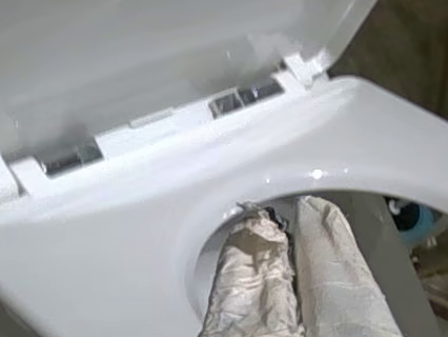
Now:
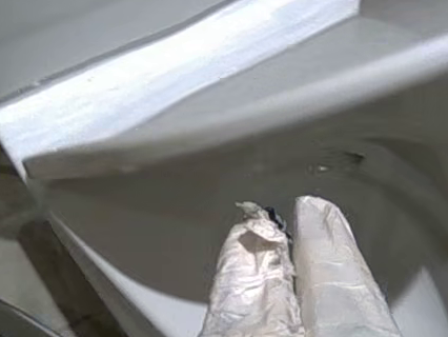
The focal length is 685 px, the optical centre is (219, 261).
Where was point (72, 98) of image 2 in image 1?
out of view
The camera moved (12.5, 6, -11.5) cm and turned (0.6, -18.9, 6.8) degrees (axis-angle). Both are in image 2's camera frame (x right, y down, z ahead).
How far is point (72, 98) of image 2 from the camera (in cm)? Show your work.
Match in image 1: out of view, so can't triangulate
Depth ≈ 65.9 cm
